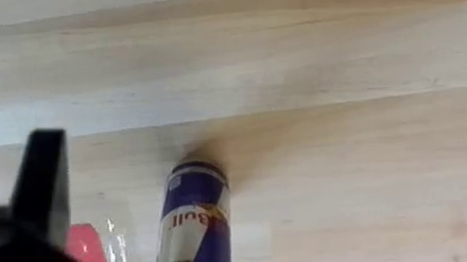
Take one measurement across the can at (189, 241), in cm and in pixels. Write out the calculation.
Physical size: about 4.9 cm
Edges: (159, 242), (229, 240)
Apparent size = sqrt((229 - 159)^2 + (242 - 240)^2) = 70 px
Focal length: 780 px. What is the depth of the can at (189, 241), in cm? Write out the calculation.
Depth = focal length * physical size / apparent size = 780 * 4.9 / 70 = 54.6 cm
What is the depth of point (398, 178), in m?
0.603
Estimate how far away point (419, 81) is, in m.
0.568
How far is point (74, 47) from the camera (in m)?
0.586
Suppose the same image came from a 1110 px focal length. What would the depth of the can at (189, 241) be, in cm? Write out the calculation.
Depth = focal length * physical size / apparent size = 1110 * 4.9 / 70 = 77.7 cm
